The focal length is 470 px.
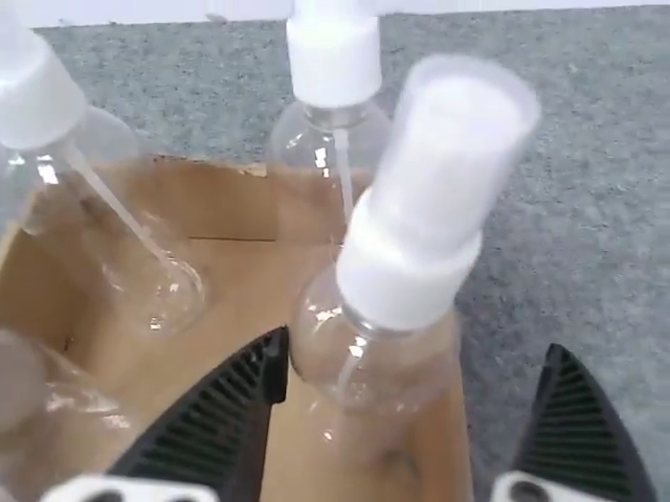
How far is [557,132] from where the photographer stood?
0.903 ft

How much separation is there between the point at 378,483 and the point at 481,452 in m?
0.04

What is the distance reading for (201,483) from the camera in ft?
0.26

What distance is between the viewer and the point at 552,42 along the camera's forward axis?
1.060 ft

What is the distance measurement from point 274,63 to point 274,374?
27.2 cm

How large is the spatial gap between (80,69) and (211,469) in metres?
0.35

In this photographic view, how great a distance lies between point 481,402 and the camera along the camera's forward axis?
19.2 cm

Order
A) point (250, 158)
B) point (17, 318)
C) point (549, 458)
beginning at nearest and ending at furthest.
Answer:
1. point (549, 458)
2. point (17, 318)
3. point (250, 158)

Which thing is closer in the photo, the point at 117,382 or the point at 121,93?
the point at 117,382

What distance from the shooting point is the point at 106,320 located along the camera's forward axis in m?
0.23

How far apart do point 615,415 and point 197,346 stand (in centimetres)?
17.9

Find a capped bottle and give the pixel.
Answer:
(366, 357)

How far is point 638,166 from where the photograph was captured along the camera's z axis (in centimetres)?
25.8

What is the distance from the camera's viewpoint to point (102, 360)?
8.72 inches

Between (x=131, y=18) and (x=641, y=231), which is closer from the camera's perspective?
(x=641, y=231)

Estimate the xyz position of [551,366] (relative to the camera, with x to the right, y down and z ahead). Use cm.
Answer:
(4.7, 2.6, 10.8)

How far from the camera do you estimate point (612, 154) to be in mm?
263

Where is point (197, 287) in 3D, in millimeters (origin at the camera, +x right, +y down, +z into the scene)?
(-69, 17, 223)
